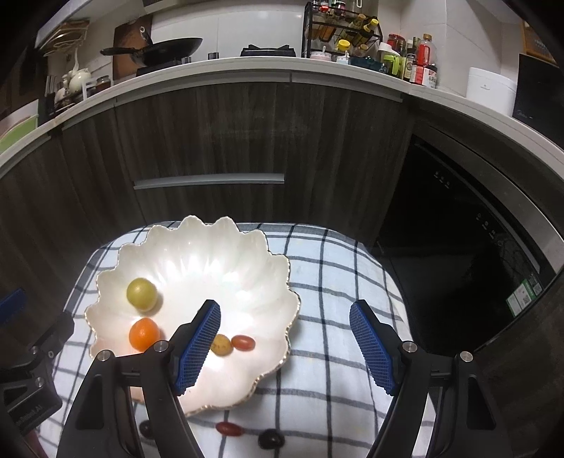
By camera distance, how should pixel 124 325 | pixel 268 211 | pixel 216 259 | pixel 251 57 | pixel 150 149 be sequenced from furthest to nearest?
pixel 268 211 → pixel 150 149 → pixel 251 57 → pixel 216 259 → pixel 124 325

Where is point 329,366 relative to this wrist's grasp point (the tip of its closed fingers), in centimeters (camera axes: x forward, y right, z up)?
(10.3, 5.3, -11.5)

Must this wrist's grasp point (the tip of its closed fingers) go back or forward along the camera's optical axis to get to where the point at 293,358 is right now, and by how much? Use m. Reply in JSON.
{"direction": "forward", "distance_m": 0.113}

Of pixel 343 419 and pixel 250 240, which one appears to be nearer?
pixel 343 419

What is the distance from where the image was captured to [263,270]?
295 millimetres

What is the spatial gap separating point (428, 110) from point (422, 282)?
0.517 metres

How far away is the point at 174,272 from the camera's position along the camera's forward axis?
314mm

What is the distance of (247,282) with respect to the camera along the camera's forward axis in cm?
30.6

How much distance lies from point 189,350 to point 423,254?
659 millimetres

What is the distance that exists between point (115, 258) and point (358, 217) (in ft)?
2.689

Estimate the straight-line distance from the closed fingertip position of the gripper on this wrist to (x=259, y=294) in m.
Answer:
0.168

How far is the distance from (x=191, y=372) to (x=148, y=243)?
0.293 metres

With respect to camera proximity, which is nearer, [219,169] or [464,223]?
[464,223]

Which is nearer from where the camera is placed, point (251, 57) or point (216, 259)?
point (216, 259)

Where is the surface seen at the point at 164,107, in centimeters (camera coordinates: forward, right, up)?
(49.5, -37.0, 41.5)

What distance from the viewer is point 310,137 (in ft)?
2.000

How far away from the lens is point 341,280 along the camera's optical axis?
0.329 meters

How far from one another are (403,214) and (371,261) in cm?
40.2

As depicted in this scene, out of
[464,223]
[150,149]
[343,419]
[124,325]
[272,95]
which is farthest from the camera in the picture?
[150,149]

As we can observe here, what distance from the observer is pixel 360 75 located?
445mm

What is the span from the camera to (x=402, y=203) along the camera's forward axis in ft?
2.158

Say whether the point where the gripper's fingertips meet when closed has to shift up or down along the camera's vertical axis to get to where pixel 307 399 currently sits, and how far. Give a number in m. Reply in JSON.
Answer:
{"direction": "down", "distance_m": 0.143}

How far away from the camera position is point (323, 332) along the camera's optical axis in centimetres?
26.8

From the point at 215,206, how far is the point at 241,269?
1.714 ft

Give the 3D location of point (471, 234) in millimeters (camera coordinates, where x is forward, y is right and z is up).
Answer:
(354, 414, 19)

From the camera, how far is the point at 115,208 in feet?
2.370

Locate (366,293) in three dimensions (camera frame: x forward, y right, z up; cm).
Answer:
(31.0, 12.3, -7.7)
